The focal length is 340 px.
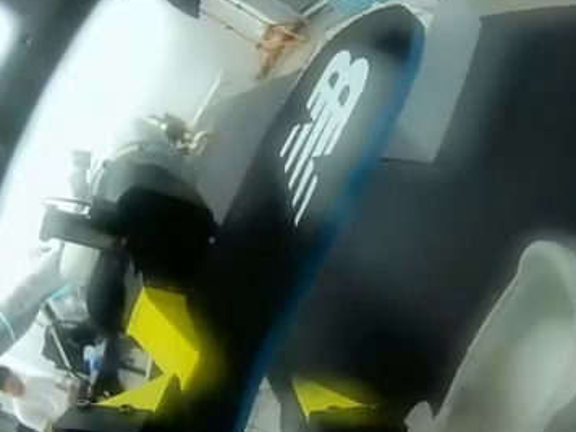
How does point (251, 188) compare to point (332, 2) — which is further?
point (332, 2)

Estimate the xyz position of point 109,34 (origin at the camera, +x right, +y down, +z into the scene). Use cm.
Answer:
(-224.7, -250.9, 365.0)

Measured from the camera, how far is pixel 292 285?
8.3 centimetres

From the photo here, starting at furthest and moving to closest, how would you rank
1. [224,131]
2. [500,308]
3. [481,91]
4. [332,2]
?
[332,2] > [224,131] > [481,91] > [500,308]

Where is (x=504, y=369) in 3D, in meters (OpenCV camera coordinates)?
(0.147, 0.093, 0.175)

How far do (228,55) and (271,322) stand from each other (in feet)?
16.364

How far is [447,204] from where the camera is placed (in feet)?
1.237

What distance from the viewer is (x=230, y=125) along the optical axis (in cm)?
153.8

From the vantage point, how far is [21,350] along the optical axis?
3.423m

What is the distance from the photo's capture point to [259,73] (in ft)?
15.365

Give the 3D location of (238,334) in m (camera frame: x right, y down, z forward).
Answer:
(-0.014, 0.034, 0.095)

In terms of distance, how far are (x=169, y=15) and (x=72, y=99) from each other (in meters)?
1.755

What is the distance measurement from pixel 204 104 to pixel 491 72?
4.478 m

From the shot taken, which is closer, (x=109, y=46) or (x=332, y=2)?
(x=332, y=2)

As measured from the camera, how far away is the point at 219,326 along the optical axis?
4.17 inches

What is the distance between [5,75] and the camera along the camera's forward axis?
2785 mm

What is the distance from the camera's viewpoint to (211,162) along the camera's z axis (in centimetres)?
151.8

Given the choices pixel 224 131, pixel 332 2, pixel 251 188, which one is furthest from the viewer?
pixel 332 2

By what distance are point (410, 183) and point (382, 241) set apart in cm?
8.9

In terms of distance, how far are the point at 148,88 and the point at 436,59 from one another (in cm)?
439.7

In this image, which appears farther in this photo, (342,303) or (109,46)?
(109,46)

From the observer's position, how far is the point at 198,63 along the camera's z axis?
4265mm

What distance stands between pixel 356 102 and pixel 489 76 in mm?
438
